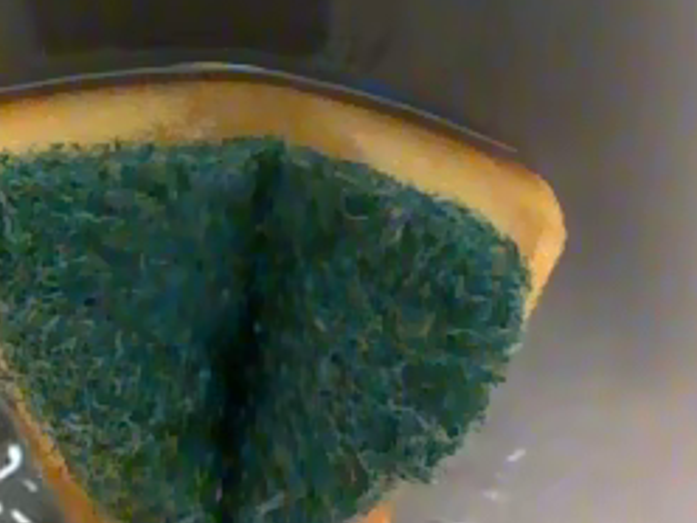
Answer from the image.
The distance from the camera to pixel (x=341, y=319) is 0.074 m.
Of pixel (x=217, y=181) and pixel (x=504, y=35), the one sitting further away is pixel (x=504, y=35).
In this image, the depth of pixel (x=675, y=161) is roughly 0.106 m.
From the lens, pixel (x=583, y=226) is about 0.106 m away.
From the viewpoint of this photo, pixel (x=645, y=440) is 0.114 m away.
